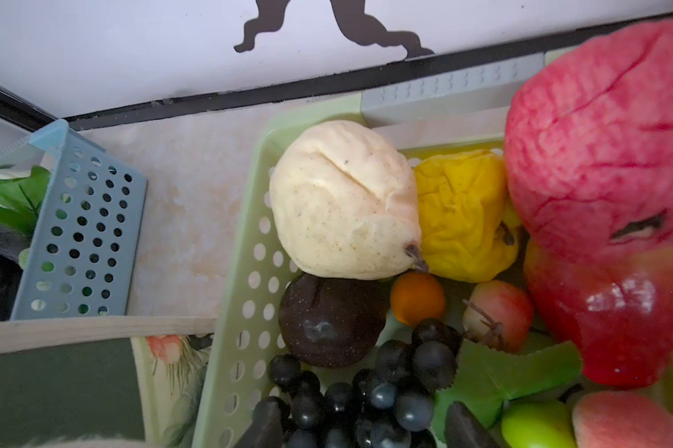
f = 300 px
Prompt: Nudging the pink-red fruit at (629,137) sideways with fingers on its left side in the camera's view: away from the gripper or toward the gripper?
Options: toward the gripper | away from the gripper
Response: away from the gripper

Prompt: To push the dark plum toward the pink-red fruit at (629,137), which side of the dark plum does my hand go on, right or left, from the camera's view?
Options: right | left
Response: left

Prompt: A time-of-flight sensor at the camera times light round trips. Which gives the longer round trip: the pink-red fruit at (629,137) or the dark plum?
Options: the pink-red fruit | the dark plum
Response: the dark plum

